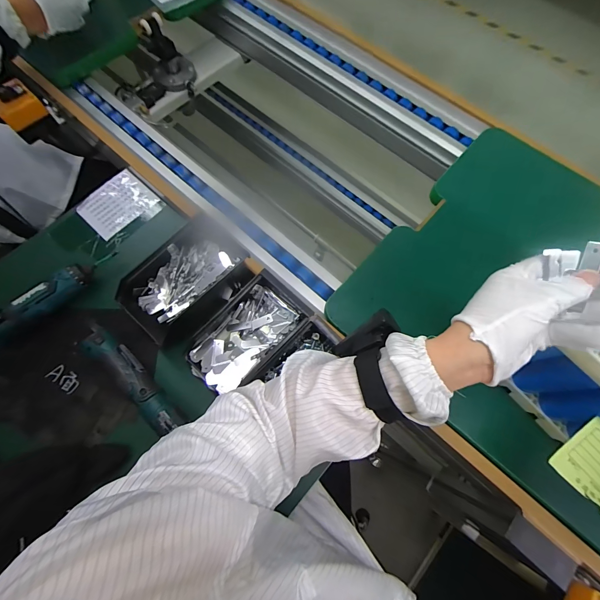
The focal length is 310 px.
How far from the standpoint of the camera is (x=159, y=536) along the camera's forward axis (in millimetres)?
196

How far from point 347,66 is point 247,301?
1.883ft

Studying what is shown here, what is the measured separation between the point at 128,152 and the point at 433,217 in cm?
54.7

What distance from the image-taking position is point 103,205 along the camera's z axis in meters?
0.574

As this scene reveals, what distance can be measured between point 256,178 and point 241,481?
1128 mm

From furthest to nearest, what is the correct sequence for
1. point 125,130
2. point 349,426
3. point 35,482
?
point 125,130, point 35,482, point 349,426

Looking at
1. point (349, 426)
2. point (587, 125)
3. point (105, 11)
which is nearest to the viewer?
point (349, 426)

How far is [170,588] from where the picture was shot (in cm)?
18.3

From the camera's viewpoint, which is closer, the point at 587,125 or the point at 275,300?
the point at 275,300

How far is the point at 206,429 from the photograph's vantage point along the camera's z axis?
29.5 centimetres

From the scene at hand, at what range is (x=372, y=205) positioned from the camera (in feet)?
3.170

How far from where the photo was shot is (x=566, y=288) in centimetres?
23.9

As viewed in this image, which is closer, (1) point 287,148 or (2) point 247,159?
(1) point 287,148

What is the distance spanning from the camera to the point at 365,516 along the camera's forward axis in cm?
104.4

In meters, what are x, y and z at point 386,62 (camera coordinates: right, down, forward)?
(0.185, -0.507, 0.656)

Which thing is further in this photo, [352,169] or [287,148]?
[352,169]

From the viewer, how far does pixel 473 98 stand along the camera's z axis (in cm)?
198.8

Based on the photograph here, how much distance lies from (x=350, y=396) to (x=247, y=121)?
1078mm

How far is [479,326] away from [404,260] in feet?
0.879

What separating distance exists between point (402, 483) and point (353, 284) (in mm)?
923

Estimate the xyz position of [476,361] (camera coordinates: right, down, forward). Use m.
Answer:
(0.144, 0.050, 0.250)

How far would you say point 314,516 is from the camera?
0.458 m

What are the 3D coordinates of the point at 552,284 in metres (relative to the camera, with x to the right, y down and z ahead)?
(0.203, -0.012, 0.244)
